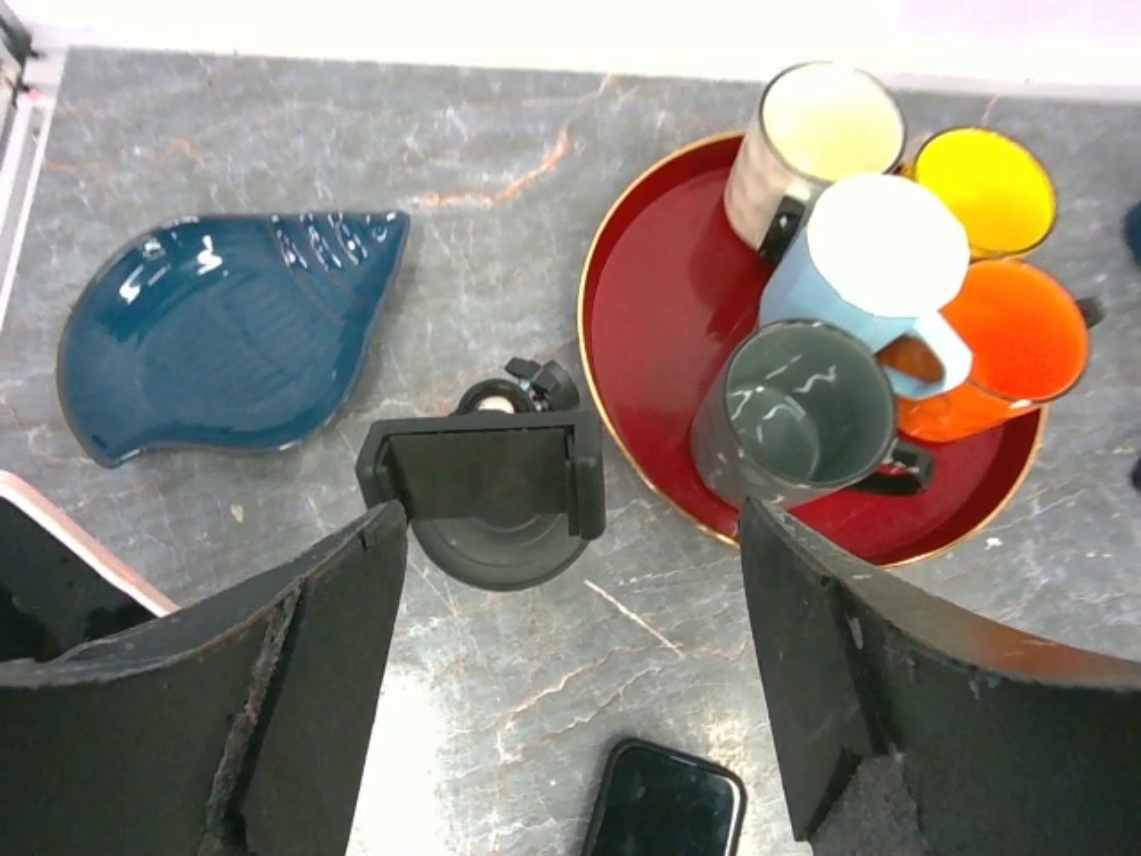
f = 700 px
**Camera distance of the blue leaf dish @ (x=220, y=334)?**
41 cm

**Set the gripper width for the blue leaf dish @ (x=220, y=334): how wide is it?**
17 cm

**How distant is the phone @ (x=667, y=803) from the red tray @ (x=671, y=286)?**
31 cm

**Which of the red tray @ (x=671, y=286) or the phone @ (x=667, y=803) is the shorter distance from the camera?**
the phone

